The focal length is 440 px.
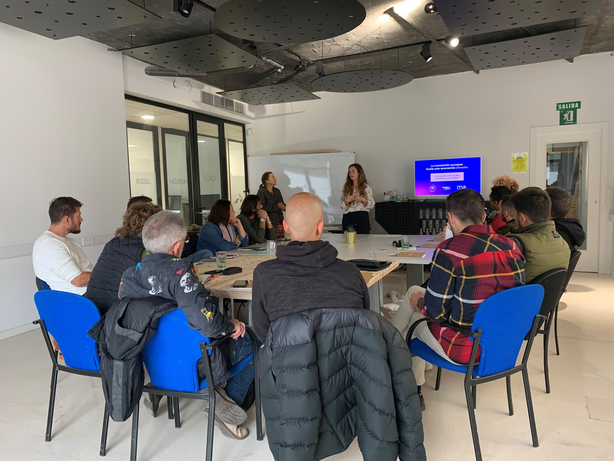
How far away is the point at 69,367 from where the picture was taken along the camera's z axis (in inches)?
88.0

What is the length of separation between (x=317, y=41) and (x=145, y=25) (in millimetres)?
1973

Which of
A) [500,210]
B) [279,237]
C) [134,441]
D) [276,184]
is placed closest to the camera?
[134,441]

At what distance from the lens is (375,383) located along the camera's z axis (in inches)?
62.0

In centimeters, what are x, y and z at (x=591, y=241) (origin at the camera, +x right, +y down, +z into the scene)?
(417, 16, 637)

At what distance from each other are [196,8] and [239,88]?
2928mm

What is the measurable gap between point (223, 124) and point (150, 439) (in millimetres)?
6022

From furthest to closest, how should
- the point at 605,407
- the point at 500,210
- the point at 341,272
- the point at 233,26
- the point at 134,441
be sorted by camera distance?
the point at 500,210 > the point at 233,26 > the point at 605,407 > the point at 134,441 > the point at 341,272

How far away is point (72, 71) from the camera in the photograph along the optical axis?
4707 millimetres

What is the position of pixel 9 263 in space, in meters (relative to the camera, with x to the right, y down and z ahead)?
(-2.85, 0.32, 4.16)

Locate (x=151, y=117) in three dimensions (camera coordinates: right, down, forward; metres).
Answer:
(-2.15, -1.56, 6.03)

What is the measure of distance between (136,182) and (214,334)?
173 inches

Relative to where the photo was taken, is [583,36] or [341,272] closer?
[341,272]

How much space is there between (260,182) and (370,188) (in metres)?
2.40

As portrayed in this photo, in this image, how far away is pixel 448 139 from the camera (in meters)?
6.95

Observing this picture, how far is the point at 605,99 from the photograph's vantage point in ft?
20.0

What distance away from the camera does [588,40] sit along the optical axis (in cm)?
542

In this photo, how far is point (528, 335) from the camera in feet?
7.68

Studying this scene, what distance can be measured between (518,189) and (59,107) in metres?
5.19

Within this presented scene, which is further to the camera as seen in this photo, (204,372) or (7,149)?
(7,149)

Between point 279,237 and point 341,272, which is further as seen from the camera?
point 279,237

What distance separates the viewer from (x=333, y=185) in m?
7.44

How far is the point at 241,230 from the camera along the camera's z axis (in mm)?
4535
